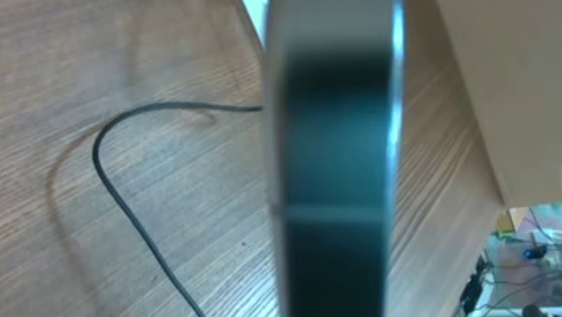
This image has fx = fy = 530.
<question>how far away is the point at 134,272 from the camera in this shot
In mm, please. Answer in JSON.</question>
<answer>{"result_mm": 378}</answer>
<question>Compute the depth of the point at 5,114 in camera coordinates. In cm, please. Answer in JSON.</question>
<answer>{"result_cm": 34.0}</answer>
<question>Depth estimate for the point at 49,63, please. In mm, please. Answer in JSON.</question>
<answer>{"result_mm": 366}</answer>
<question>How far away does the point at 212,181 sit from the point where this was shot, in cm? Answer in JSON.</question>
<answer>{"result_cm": 44.1}</answer>
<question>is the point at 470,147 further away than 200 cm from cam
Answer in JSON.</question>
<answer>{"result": false}</answer>
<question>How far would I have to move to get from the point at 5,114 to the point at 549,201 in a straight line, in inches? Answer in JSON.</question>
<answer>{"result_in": 32.3}</answer>
